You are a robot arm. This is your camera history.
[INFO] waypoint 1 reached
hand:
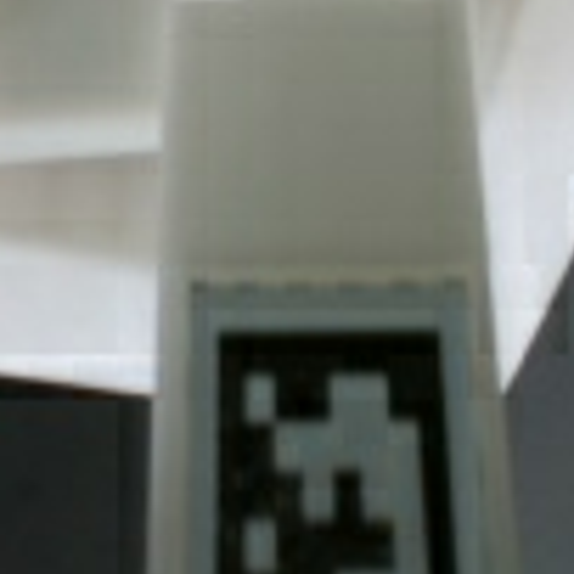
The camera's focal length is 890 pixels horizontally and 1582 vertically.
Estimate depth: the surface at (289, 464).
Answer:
Roughly 0.073 metres from the viewpoint.
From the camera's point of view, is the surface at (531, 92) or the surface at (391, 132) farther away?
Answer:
The surface at (531, 92), I'd say.
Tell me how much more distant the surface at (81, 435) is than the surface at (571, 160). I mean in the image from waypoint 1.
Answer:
Looks like 0.082 metres.
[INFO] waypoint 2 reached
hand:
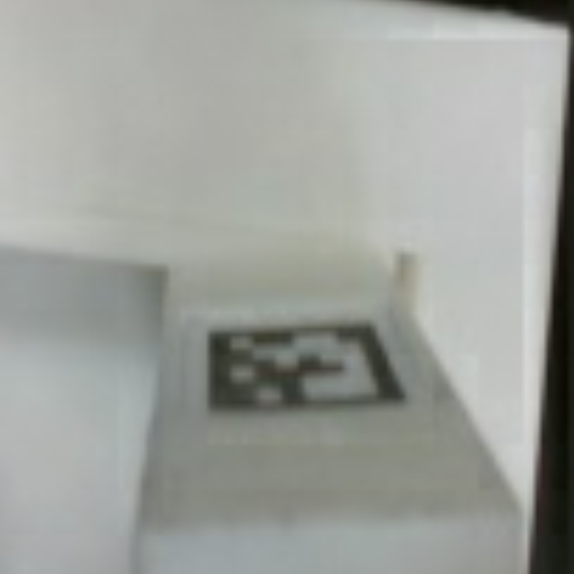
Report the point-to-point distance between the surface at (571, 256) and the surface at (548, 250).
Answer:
Straight line: 0.033 metres.
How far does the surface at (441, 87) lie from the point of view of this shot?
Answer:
0.127 metres, roughly.
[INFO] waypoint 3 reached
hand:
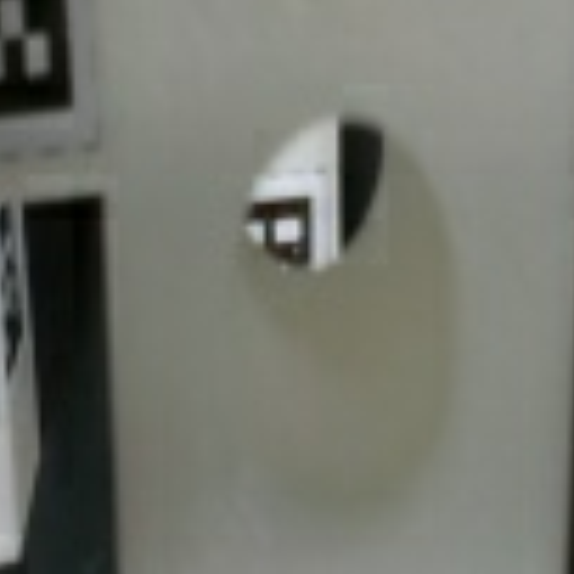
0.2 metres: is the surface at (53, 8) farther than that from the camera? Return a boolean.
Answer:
False
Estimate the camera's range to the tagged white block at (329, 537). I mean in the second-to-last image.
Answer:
Close to 0.066 metres.
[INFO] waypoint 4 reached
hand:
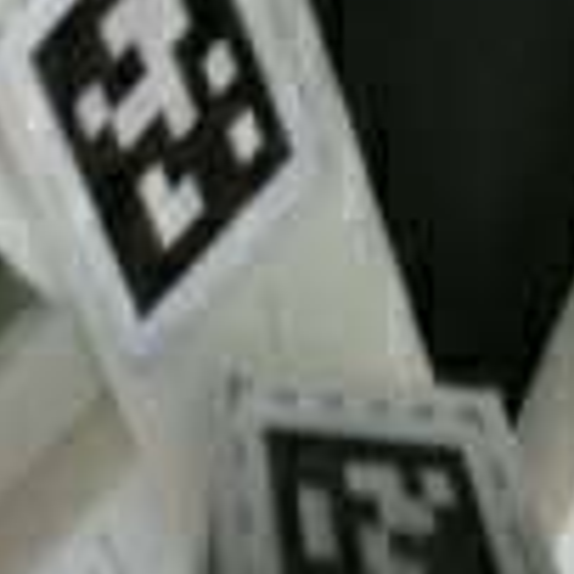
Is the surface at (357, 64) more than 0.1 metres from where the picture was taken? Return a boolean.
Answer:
True
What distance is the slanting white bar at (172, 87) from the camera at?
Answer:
Around 0.092 metres.
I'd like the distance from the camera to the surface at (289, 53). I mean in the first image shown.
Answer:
Roughly 0.081 metres from the viewpoint.
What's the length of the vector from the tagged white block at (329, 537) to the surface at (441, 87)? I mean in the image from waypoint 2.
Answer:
Around 0.069 metres.
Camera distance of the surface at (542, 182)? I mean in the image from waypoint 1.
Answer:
Approximately 0.131 metres.
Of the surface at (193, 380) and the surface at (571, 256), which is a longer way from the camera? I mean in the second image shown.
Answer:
The surface at (571, 256) is the farther one.
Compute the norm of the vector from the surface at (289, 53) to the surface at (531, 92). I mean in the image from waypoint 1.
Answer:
I'd say 0.053 metres.
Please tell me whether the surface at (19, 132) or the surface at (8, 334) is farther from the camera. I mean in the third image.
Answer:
It would be the surface at (8, 334).
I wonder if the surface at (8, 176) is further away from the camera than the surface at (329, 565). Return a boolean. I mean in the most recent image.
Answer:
True
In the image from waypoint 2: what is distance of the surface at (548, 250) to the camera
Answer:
About 0.132 metres.
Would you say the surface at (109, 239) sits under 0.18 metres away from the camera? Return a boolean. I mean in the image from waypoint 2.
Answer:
True
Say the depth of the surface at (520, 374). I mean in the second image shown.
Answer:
Roughly 0.133 metres.
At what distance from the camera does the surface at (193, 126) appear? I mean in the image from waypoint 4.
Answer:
The depth is 0.093 metres.
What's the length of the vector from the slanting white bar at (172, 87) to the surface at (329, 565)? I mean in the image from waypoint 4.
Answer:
0.034 metres or so.
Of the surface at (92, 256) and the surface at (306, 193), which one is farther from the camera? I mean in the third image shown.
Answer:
The more distant is the surface at (92, 256).
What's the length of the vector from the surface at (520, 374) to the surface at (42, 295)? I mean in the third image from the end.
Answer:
They're about 0.079 metres apart.
